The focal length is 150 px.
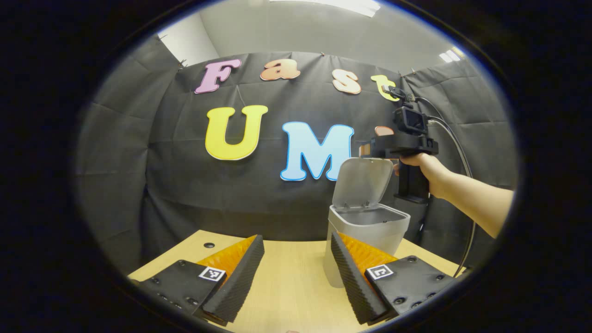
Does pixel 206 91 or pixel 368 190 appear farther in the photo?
pixel 206 91

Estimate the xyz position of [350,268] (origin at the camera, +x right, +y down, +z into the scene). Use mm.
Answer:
(39, 76, 76)

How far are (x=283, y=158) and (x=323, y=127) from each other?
0.963ft

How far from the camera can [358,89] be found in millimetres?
775

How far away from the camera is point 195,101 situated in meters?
0.715

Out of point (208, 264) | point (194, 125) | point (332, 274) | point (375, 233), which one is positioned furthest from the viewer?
point (194, 125)

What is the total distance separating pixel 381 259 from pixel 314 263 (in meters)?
0.584

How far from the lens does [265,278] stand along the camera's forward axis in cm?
40.2

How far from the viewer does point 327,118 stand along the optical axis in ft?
2.492

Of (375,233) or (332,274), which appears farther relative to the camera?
(332,274)

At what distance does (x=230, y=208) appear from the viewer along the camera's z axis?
722 millimetres

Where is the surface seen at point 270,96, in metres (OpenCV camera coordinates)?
(-0.137, -0.490, 0.748)

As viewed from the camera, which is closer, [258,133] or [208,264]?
[208,264]

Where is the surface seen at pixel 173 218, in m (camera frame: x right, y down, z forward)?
(-0.809, 0.359, 0.698)

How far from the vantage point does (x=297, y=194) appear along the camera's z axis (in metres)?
0.730

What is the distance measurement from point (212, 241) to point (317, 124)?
0.923 meters

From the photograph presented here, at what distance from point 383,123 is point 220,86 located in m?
1.089

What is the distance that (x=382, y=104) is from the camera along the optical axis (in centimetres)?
77.6

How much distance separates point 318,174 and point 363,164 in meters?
0.335

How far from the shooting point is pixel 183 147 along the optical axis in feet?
2.310

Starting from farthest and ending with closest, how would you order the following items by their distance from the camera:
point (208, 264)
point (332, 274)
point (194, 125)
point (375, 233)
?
point (194, 125), point (332, 274), point (375, 233), point (208, 264)

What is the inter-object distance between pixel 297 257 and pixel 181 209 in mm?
758

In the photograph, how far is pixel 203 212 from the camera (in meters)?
0.718
